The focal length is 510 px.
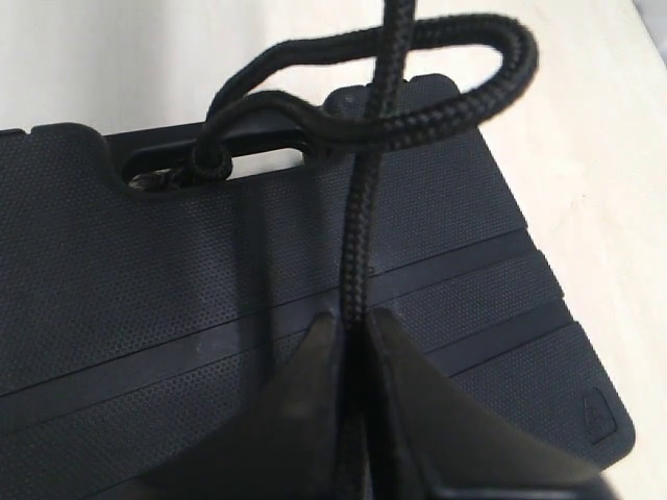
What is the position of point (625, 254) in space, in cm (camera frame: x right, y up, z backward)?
(20.1, -1.7, -35.6)

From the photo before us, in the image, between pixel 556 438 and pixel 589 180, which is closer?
pixel 556 438

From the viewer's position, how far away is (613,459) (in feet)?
0.719

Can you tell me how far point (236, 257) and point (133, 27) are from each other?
0.603 ft

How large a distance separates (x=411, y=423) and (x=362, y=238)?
5.3cm

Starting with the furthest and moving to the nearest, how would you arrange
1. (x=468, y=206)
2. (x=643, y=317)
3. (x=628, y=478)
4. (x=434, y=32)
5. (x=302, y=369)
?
(x=643, y=317), (x=628, y=478), (x=468, y=206), (x=434, y=32), (x=302, y=369)

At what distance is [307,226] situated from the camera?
0.724ft

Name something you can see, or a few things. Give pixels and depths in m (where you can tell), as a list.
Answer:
- case (126, 271): 0.192 m
- cord (360, 230)

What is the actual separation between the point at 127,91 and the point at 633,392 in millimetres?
345

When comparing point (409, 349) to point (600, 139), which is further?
point (600, 139)

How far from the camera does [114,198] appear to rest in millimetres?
201

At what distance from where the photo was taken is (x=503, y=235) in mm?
251

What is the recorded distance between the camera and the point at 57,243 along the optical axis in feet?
0.618

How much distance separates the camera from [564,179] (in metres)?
0.365

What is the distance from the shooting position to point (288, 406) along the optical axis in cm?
7.6

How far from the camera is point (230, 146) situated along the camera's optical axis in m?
0.231

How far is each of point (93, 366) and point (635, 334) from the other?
315mm

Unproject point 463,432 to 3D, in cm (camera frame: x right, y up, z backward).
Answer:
(1.7, -2.6, -6.6)
